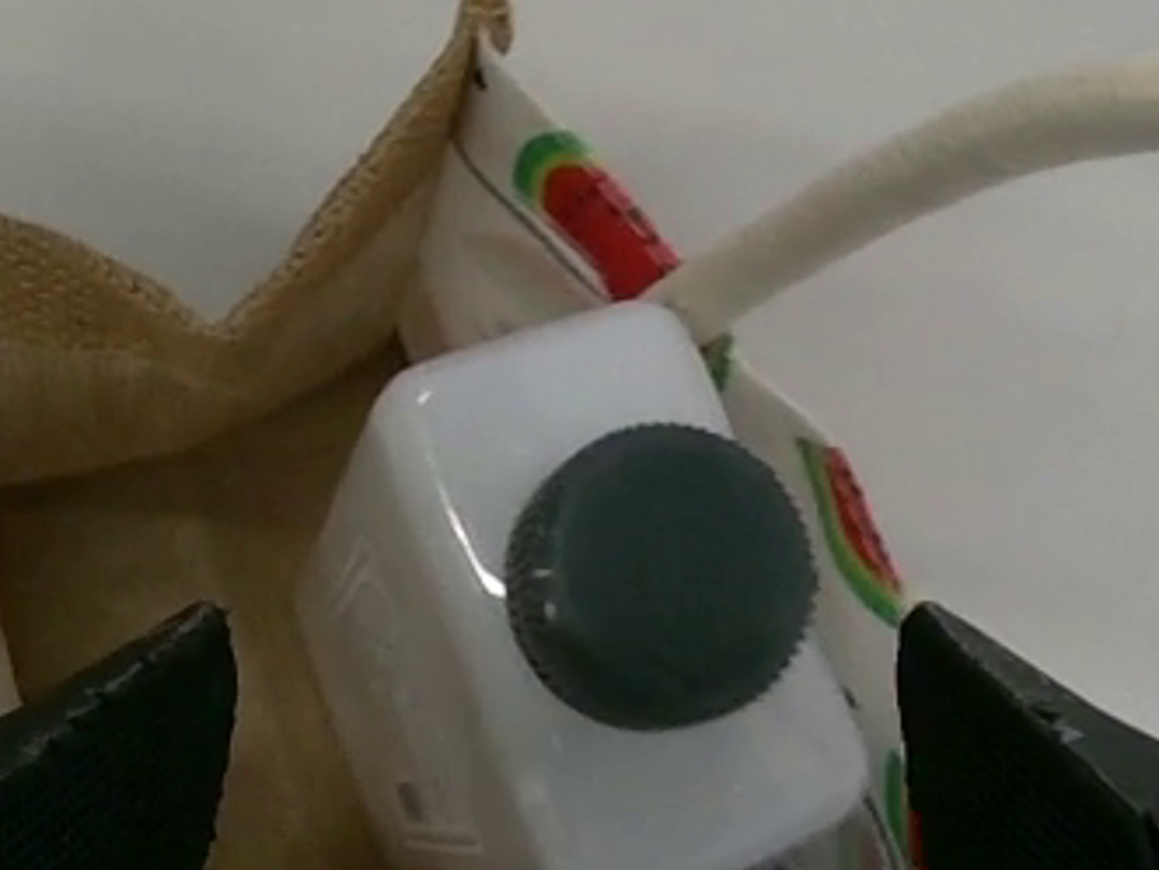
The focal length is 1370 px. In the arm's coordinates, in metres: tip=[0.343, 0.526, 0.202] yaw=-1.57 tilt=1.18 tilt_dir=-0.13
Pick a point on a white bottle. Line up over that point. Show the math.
White bottle: at (588, 711)
Where the gripper would land: (537, 655)
Error right in the image: about 0.006 m
Error up in the image: about -0.006 m
Image right, in the arm's axes = (cos(yaw), sin(yaw)) = (cos(-1.57), sin(-1.57)) = (0.001, -1.000)
Image up, in the arm's axes = (-sin(yaw), cos(yaw)) = (1.000, 0.001)
Move = error right * image right + error up * image up = 0.006 * (0.001, -1.000) + (-0.006) * (1.000, 0.001) = (-0.006, -0.006) m
Goal = tip + move = (0.343, 0.526) + (-0.006, -0.006) = (0.337, 0.520) m
Distance to move = sqrt((-0.006)^2 + (-0.006)^2) = 0.008 m
Lined up to begin with (within 0.02 m)? 0.008 < 0.02, so yes
